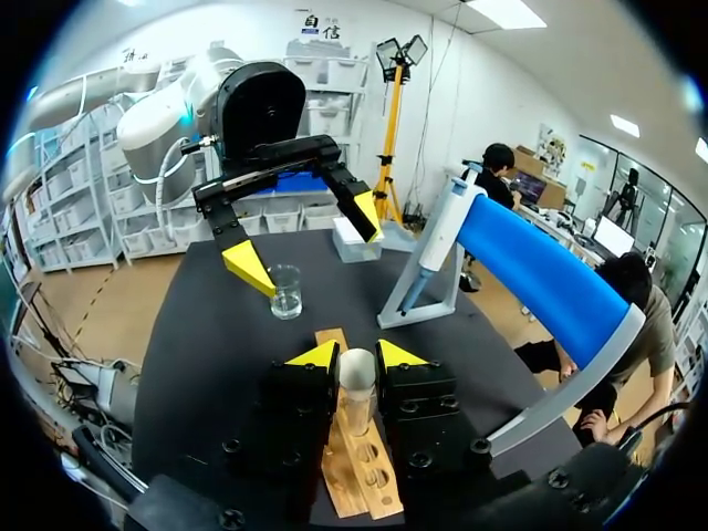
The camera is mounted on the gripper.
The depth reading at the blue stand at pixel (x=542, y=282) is 0.168 m.
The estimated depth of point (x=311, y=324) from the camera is 0.403 m.
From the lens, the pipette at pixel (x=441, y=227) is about 0.266 m away.
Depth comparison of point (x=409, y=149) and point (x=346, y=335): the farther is point (x=409, y=149).
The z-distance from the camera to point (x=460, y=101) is 2.110 m.
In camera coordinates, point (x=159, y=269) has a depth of 1.527 m.
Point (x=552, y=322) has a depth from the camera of 0.150 m.
